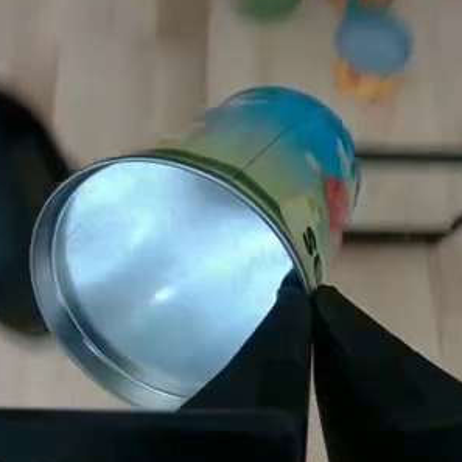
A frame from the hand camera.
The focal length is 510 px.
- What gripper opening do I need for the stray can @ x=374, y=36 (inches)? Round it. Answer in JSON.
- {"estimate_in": 2}
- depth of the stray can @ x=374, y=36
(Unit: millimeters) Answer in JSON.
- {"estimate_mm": 413}
